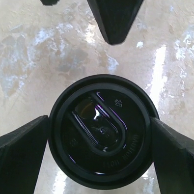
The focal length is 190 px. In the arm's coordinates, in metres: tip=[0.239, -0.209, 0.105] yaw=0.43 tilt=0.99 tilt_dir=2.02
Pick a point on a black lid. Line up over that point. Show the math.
Black lid: at (101, 140)
Spot straight below the gripper: (98, 122)
Gap right in the picture ≈ 0.002 m
Gap up in the picture ≈ -0.013 m
Picture right, in the arm's axes = (cos(yaw), sin(yaw)) = (cos(0.43), sin(0.43)) = (0.909, 0.417)
Picture up, in the arm's axes = (-sin(yaw), cos(yaw)) = (-0.417, 0.909)
Move = gap right × picture right + gap up × picture up = 0.002 × (0.909, 0.417) + (-0.013) × (-0.417, 0.909) = (0.007, -0.011) m
Goal = tip + move = (0.239, -0.209) + (0.007, -0.011) = (0.246, -0.220) m
Length of the move = √(0.007² + (-0.011)²) = 0.013 m
Lined up before the move (within 0.02 m)? 0.013 < 0.02, so yes
